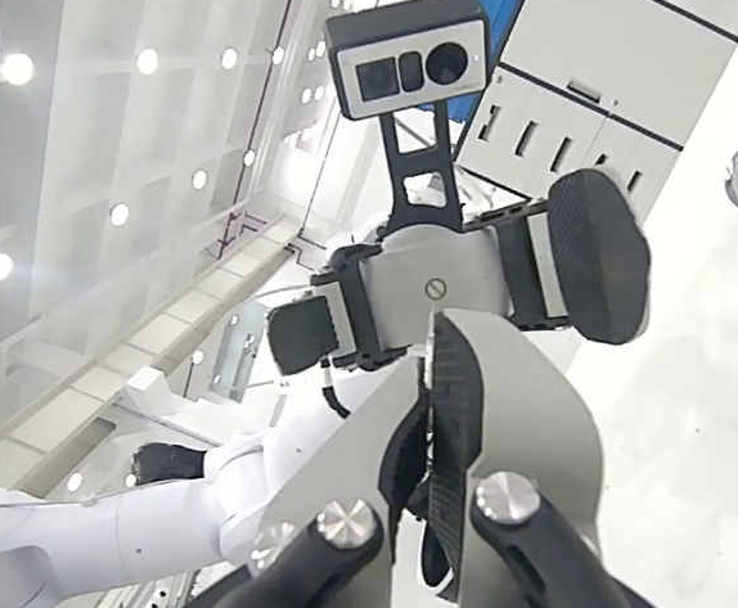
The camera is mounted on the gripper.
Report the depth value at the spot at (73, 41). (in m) 4.02 metres.
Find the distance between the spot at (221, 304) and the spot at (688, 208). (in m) 5.91 metres.
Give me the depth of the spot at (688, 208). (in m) 0.50 metres.
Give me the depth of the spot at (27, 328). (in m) 4.52 metres.
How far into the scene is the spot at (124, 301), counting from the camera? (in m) 5.53 metres.
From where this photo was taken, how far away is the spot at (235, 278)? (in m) 6.31 metres.
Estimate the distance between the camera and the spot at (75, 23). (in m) 3.97 metres.
